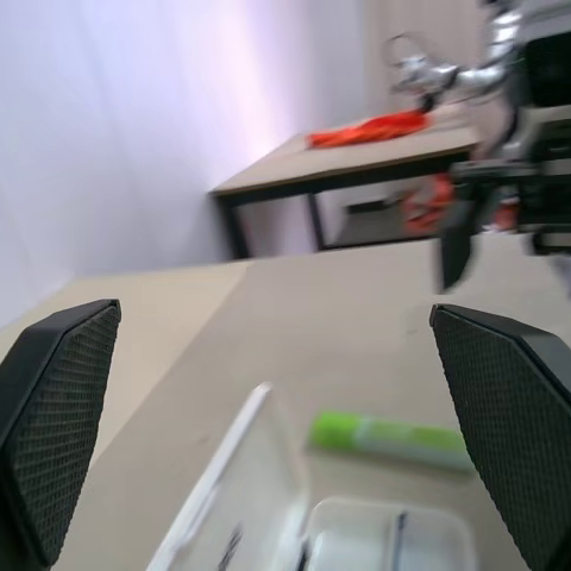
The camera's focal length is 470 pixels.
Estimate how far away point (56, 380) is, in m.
0.07
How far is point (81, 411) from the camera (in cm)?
8.0
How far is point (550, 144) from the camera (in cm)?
22.2
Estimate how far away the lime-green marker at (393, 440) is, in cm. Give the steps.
Physical span ≈ 2.6 cm
Edges: (391, 456), (397, 421)
Span in pixels = √((397 − 391)² + (456 − 421)²) = 36 px
Distance = focal length × physical span ÷ span in pixels = 470 × 2.6 ÷ 36 = 33.9 cm
